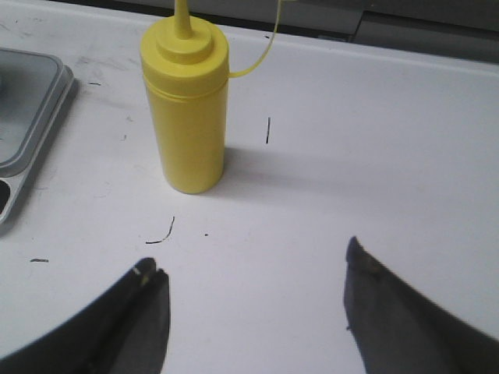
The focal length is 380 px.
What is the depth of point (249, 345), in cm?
32.0
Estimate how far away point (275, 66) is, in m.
0.488
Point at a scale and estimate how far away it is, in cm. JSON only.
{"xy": [37, 81], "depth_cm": 39.4}
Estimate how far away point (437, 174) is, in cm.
42.3
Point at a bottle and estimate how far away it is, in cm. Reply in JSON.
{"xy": [184, 50], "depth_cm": 24.8}
